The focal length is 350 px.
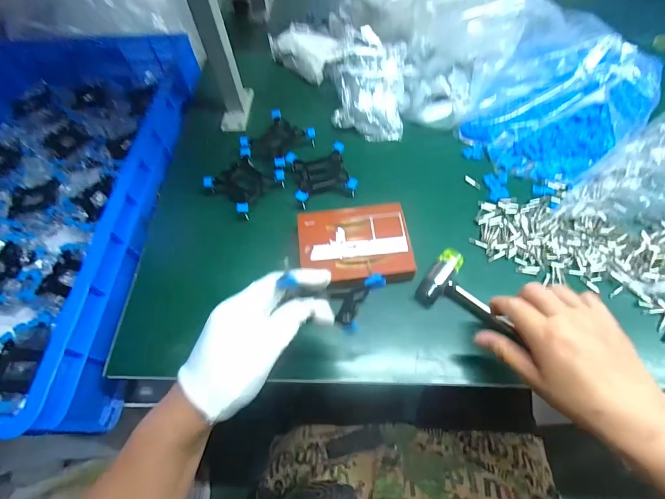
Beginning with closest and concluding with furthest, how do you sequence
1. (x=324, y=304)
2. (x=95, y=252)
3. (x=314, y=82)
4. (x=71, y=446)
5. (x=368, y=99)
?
(x=324, y=304) < (x=95, y=252) < (x=368, y=99) < (x=314, y=82) < (x=71, y=446)

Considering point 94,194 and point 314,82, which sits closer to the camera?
point 94,194

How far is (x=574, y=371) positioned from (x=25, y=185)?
2.541 feet

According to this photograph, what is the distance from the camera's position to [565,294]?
1.102 feet

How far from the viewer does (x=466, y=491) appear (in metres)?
0.371

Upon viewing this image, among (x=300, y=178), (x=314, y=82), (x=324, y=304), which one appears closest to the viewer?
(x=324, y=304)

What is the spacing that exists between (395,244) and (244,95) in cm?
39.3

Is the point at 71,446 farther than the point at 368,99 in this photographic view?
Yes

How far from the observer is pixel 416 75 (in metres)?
0.593

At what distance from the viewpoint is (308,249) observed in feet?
1.448

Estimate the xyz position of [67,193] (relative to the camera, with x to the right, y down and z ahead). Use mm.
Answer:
(-423, -90, 567)

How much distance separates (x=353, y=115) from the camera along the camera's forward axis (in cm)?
56.3

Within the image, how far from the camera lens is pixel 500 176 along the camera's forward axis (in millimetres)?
515

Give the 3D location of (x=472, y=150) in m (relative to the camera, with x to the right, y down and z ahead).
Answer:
(0.212, -0.150, 0.539)

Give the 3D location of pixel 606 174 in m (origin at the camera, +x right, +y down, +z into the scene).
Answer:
(0.382, -0.105, 0.495)

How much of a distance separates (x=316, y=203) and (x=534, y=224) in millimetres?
296

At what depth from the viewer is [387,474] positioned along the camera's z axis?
1.253ft

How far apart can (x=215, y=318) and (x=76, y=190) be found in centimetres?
45.3

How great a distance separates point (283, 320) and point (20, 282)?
0.438 m

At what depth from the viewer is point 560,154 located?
0.524 metres

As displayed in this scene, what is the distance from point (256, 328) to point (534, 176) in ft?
1.475

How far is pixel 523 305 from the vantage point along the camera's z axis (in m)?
0.332
